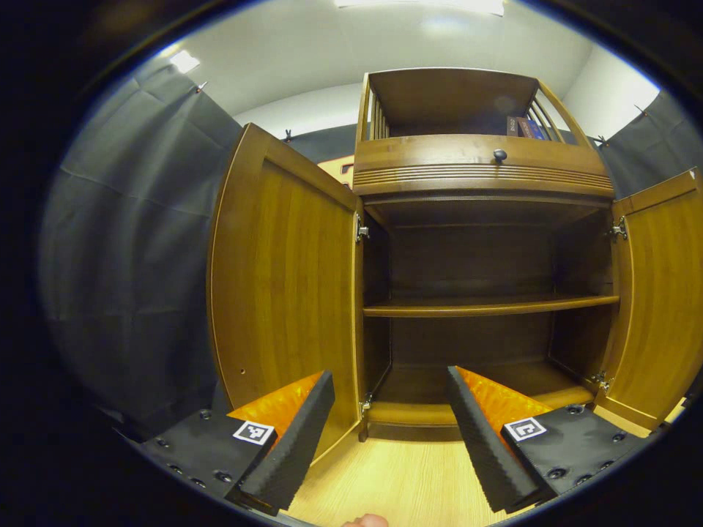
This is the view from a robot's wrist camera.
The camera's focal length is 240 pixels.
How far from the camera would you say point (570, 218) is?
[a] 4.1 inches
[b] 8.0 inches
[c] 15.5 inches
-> c
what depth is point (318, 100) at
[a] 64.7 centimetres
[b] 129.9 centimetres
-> b
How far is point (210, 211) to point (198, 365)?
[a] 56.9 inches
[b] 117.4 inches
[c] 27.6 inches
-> c
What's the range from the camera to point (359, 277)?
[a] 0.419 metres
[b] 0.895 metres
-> a
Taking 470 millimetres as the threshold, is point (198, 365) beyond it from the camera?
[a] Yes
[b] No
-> a
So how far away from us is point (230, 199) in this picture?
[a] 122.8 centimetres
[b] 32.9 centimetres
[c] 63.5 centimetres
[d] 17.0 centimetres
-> d
